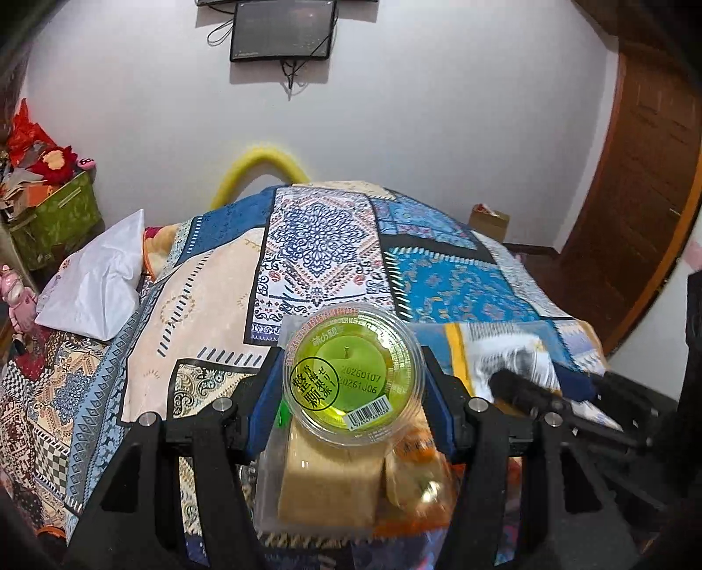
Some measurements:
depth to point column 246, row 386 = 8.6 centimeters.
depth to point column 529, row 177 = 130.0 centimeters.
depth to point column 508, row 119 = 105.2 centimeters.
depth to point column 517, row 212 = 146.9 centimeters.
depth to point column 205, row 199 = 111.8 centimeters.
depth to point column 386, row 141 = 110.2 centimeters.
